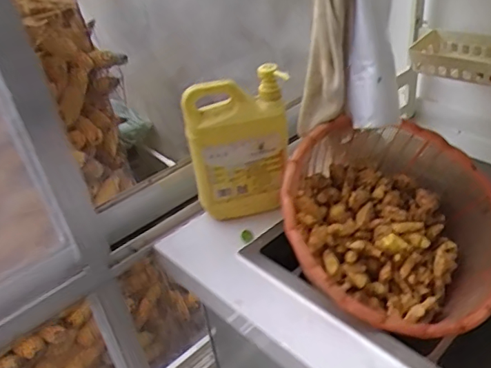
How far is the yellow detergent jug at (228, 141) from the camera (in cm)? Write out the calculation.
Opposite edges: (228, 79), (228, 219)
Actual size ~ 21.1 cm
Size in the image = 219 - 79 = 140 px
Focal length ~ 500 px
Depth = focal length * actual size / size in the image = 500 * 21.1 / 140 = 75.4 cm
